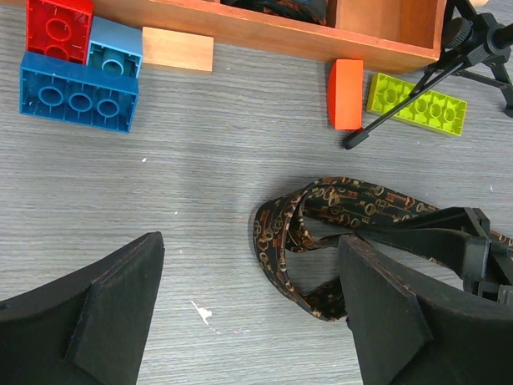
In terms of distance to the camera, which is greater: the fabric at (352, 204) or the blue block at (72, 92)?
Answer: The more distant is the fabric.
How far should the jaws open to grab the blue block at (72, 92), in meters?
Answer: Something like 0.036 m.
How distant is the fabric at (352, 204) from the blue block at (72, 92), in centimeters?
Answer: The distance is about 21.8 cm.
